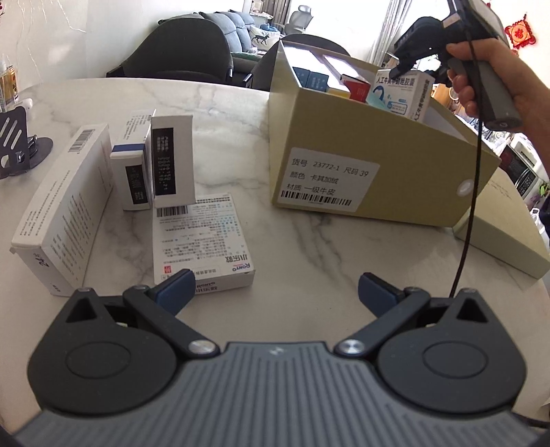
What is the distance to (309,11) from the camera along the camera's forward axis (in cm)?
318.5

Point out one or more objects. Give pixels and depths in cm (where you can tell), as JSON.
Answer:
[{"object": "tan box lid", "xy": [509, 227]}, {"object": "marble table", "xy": [292, 241], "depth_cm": 21.7}, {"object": "flat Rohto box", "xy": [201, 241], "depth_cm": 17.1}, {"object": "cardboard box", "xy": [361, 144], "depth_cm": 18.7}, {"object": "black phone stand", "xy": [17, 141]}]

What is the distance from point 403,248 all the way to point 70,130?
1.488 feet

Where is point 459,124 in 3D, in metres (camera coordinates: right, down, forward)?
(0.243, -0.117, 0.262)

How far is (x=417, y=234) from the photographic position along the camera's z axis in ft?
0.847

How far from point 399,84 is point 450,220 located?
0.653ft

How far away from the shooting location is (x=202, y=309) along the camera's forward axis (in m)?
0.159

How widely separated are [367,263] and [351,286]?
0.107 feet

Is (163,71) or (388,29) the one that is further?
(388,29)

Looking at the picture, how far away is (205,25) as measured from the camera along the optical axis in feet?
2.742

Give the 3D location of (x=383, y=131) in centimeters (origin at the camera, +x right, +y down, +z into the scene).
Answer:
(8.2, -6.2, 17.9)

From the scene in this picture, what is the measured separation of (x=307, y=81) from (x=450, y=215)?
0.224 meters

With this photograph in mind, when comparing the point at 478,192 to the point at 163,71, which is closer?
the point at 478,192

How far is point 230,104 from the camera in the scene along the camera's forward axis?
38.5cm

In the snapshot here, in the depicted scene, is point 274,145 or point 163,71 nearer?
point 274,145

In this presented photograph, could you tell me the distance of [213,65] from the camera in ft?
3.061

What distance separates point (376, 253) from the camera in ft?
0.741

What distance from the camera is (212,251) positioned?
0.167 metres
